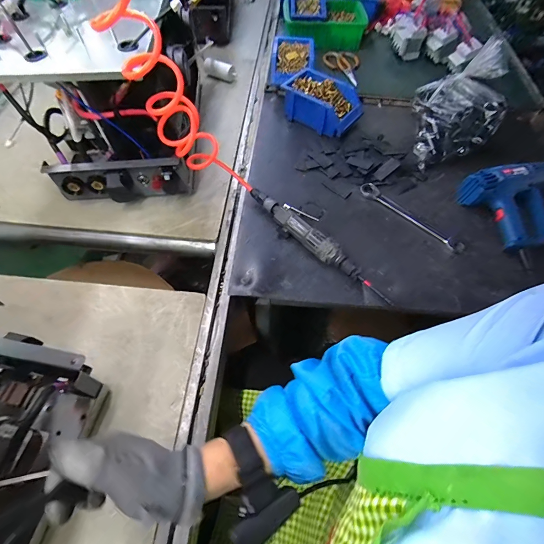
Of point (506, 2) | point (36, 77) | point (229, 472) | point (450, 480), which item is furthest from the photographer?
point (506, 2)

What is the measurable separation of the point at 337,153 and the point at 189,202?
1.160 ft

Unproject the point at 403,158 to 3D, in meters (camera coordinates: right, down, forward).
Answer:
(0.309, -0.266, 0.738)

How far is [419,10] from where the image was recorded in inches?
36.81

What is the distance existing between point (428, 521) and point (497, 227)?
23.99 inches

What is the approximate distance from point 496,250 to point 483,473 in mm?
543

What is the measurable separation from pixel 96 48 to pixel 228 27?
70.0 centimetres

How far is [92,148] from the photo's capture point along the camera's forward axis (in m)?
0.631

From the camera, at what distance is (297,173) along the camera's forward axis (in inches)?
27.87

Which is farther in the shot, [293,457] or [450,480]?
[293,457]

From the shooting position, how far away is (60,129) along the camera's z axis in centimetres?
59.3

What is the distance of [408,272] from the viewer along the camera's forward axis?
588mm

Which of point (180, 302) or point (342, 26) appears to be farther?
point (342, 26)

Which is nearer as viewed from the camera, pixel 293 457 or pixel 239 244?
pixel 293 457

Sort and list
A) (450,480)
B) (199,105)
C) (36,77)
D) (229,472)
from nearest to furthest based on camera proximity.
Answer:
(450,480) < (229,472) < (36,77) < (199,105)

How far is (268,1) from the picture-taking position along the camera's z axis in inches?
45.54

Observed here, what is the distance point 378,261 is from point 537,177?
0.375m

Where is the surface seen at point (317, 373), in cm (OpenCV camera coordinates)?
(5.0, 11.1, 34.4)

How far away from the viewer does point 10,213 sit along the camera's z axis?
0.629 metres

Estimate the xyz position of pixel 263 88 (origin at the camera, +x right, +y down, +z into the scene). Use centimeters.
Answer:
(-2.3, -50.2, 86.2)

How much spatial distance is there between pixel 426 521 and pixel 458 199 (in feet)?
2.023

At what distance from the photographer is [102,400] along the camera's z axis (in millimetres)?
455

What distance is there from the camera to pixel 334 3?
39.18 inches
